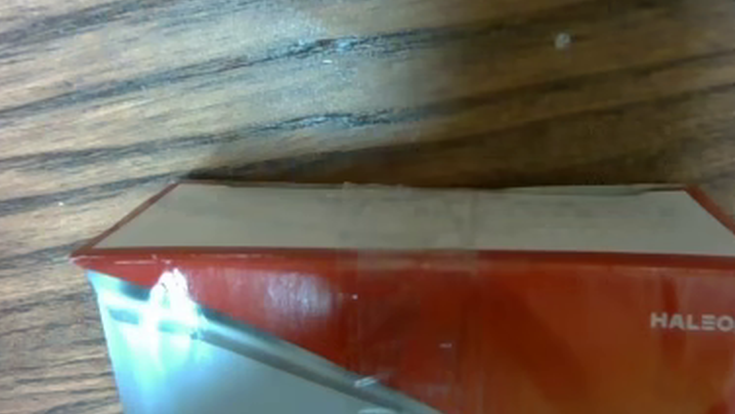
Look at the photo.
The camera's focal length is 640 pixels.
Distance of pixel (540, 45) from camera < 0.03 m? No.
Depth reading at pixel (75, 57) (metres)? Just the number. 0.087
Give the depth of pixel (57, 360) relative to the camera. Give it in metres. Just the number. 0.107
Give me the depth of pixel (530, 225). Give it in metres. Just the number. 0.067
Quick one: depth of pixel (253, 88) (metres)? Just the number. 0.086
